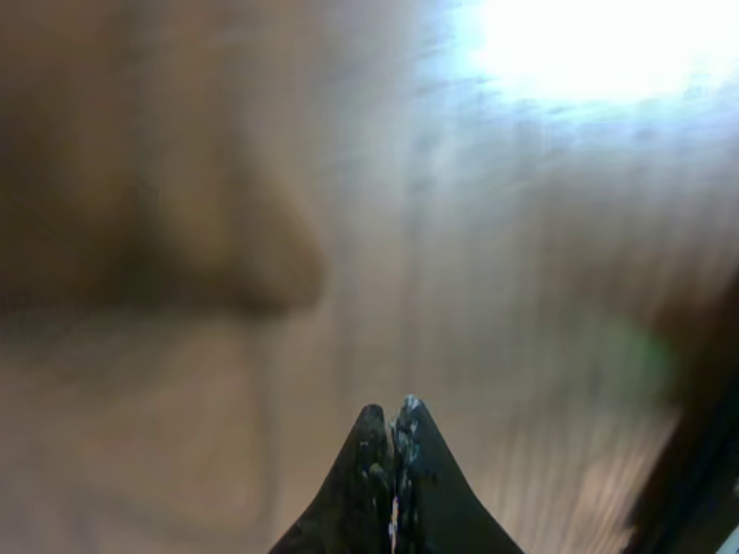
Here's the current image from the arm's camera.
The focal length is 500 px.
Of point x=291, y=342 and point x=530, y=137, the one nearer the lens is point x=530, y=137.
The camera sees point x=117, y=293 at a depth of 4.2 inches.
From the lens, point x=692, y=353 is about 6.0 inches away.
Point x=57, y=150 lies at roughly 3.5 inches from the camera.
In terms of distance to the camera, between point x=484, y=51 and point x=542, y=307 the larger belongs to point x=542, y=307.
